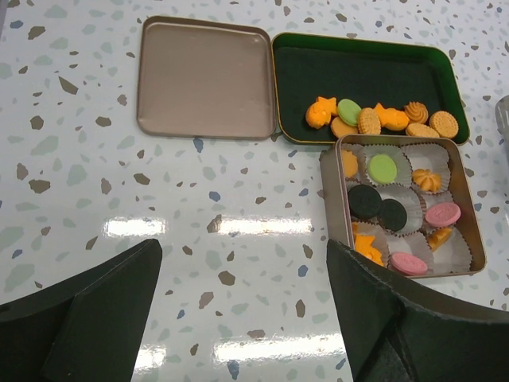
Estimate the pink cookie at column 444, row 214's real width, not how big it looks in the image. I'd put it at 4.4 cm.
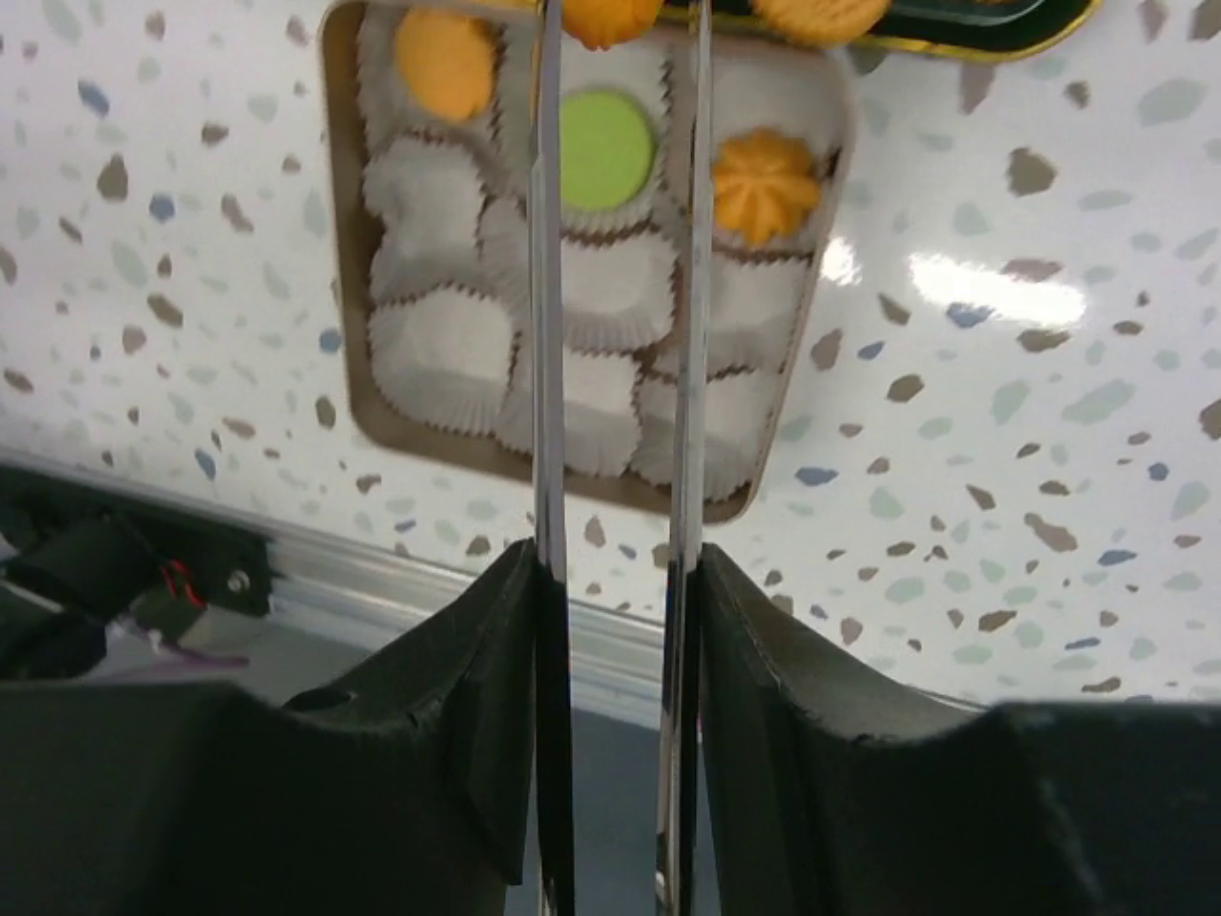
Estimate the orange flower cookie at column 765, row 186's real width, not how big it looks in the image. I'd put it at 3.9 cm.
